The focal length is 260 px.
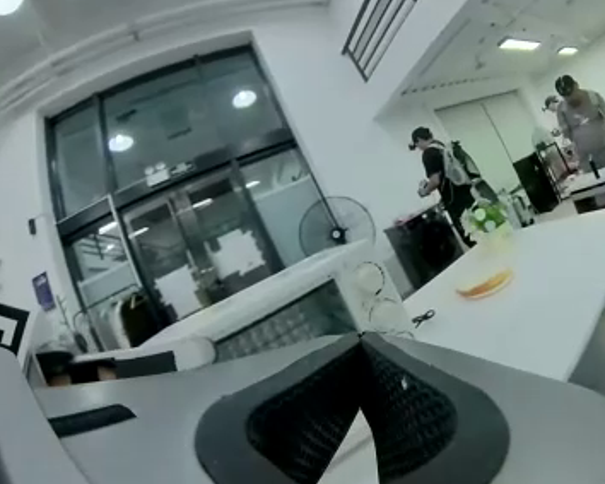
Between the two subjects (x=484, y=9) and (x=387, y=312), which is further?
(x=484, y=9)

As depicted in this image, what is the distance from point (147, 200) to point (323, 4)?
13.533 feet

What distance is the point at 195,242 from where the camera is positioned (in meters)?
3.171

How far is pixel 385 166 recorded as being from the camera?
10.777ft

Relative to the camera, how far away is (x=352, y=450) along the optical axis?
0.326 metres

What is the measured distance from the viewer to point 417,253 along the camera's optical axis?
8.325ft

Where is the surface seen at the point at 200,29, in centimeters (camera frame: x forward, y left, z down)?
(314.5, 169.3, -306.3)

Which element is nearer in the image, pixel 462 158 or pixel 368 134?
pixel 462 158

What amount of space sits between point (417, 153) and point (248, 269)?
284.4 centimetres

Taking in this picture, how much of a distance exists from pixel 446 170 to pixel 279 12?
3.858 metres

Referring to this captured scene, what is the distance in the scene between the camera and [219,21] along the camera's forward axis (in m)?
3.196

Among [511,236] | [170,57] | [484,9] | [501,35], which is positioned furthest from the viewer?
[170,57]

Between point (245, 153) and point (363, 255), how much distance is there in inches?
129.67

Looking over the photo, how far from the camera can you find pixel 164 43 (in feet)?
9.996

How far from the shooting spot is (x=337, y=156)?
3.232 metres

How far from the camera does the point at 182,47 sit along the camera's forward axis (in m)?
3.130

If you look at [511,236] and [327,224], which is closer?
[511,236]

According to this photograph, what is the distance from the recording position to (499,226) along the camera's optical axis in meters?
0.657

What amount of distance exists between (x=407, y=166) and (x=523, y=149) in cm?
300.8

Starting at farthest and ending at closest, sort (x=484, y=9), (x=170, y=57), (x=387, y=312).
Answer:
(x=170, y=57) → (x=484, y=9) → (x=387, y=312)

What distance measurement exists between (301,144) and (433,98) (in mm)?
2450

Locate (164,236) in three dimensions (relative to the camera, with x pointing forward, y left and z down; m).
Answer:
(3.124, 1.688, -0.037)

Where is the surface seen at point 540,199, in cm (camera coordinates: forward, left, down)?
(308.6, -388.1, -62.9)
